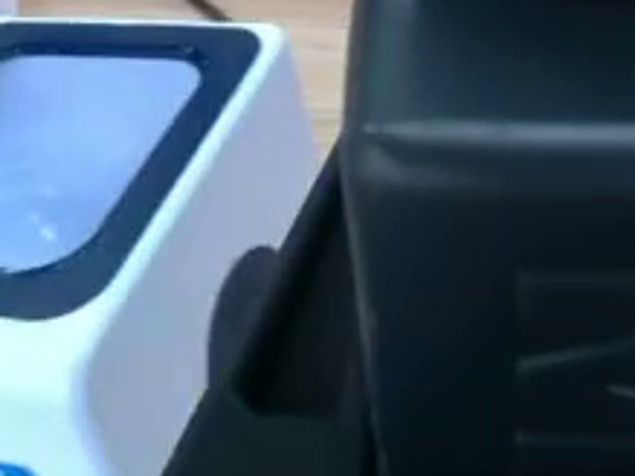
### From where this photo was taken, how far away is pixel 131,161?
0.209 m

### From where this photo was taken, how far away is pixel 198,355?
0.204 m

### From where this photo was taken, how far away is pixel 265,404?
0.086 m

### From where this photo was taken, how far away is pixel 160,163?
0.204 m

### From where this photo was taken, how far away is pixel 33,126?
0.227 m

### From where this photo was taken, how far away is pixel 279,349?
0.090 m

